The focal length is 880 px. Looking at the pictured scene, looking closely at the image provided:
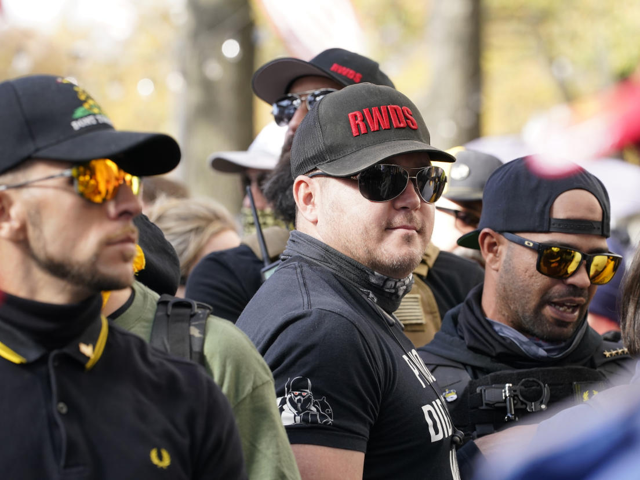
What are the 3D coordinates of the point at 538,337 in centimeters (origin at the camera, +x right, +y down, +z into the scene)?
(90, 40, 364)

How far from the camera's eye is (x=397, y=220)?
9.58 ft

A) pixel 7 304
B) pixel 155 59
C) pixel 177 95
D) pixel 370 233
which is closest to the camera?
pixel 7 304

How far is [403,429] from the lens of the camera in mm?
2494

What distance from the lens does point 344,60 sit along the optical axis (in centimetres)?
427

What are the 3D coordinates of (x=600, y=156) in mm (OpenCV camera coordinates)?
(296, -88, 928)

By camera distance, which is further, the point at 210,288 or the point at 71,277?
the point at 210,288

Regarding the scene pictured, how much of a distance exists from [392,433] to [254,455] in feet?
1.66

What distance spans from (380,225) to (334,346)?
22.9 inches

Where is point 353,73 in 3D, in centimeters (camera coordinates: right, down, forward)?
(16, -79, 421)

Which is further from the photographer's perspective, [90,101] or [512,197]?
[512,197]

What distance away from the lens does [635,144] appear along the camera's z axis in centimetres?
87

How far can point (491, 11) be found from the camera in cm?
2022

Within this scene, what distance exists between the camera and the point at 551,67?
71.9 feet

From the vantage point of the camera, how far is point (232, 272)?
3.93m

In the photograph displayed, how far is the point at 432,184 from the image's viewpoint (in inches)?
119

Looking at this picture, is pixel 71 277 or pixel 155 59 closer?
pixel 71 277

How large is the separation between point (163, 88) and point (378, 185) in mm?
20533

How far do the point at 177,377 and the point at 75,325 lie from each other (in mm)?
249

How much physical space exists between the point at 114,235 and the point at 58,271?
14 cm

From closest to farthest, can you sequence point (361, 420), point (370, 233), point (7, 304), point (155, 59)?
point (7, 304)
point (361, 420)
point (370, 233)
point (155, 59)

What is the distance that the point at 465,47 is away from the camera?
1273 cm

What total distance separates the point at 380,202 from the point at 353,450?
2.86 ft
